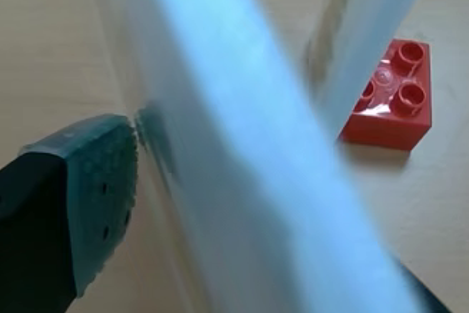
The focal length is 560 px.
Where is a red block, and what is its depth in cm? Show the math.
Location: (393, 116)
Edges: (376, 145), (428, 52)
Size in the image = √((428 - 376)² + (145 - 52)²) = 107 px
Real size ≈ 3.6 cm
Distance = focal length × real size / size in the image = 560 × 3.6 / 107 = 18.8 cm
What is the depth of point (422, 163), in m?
0.199
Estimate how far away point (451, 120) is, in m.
0.206
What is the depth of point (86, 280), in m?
0.117
